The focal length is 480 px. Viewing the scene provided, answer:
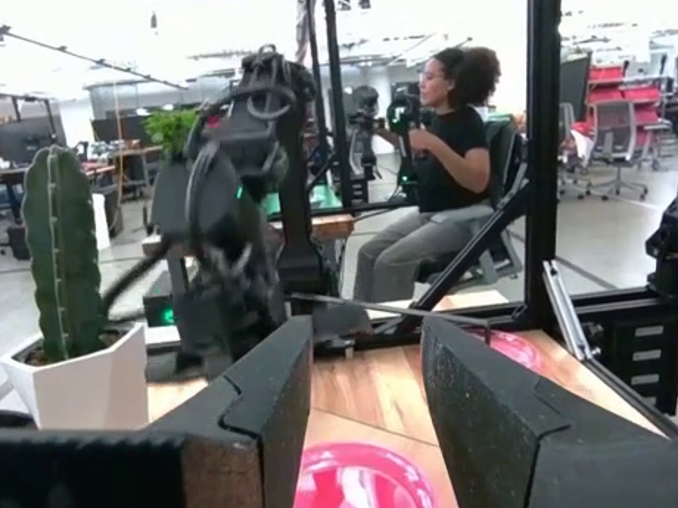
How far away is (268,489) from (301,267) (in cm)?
65.4

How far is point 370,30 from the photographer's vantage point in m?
4.74

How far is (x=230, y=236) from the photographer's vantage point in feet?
1.07

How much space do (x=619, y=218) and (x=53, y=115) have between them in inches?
227.94

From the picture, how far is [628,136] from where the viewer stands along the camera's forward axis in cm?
517.3

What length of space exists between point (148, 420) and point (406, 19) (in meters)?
4.92

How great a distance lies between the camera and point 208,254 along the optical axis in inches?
12.64

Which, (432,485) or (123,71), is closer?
(432,485)

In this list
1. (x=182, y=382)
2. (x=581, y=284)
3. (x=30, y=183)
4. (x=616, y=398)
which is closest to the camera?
(x=30, y=183)

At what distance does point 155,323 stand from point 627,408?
2.02 metres

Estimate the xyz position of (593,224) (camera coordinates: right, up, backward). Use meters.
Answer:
(2.278, 0.264, -4.307)

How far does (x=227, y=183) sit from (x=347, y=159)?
5.700 ft

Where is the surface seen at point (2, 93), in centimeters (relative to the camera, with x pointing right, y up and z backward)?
(-356.0, 169.7, -491.7)

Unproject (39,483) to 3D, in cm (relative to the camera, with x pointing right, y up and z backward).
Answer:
(-2.2, -1.7, -3.4)

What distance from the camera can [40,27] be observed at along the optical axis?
15.078 feet

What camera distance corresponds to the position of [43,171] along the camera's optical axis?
18.92 inches

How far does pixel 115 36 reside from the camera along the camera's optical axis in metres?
4.73

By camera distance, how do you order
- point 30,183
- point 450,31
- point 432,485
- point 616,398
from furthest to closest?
point 450,31, point 616,398, point 30,183, point 432,485

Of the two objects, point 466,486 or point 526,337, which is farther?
point 526,337

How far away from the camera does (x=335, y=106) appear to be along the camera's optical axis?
1962mm

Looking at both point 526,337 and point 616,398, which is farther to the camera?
point 526,337

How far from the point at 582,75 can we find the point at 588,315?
501.9 centimetres

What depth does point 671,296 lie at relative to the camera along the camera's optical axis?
0.78 meters
